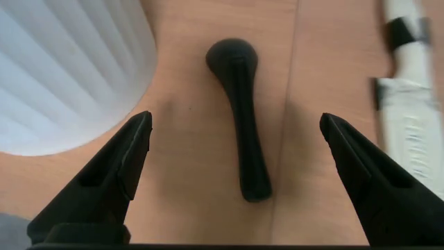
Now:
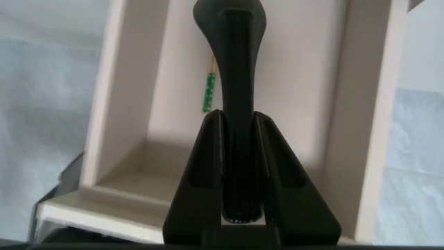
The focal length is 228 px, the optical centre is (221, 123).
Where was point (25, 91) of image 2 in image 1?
out of view
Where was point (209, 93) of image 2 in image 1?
out of view
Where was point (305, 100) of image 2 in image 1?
out of view
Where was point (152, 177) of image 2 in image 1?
out of view
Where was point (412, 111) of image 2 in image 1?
out of view
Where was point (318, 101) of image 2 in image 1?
out of view
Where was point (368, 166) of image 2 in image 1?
out of view
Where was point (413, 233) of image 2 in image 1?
out of view
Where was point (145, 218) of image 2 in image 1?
out of view
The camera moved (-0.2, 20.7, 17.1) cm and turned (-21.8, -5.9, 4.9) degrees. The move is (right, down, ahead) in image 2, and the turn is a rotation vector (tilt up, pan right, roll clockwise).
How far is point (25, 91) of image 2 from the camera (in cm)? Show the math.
In image 1: out of view, so can't triangulate
Depth by eye ~ 91.6 cm
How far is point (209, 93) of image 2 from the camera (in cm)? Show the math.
In image 1: out of view, so can't triangulate
Depth by eye ~ 42.3 cm
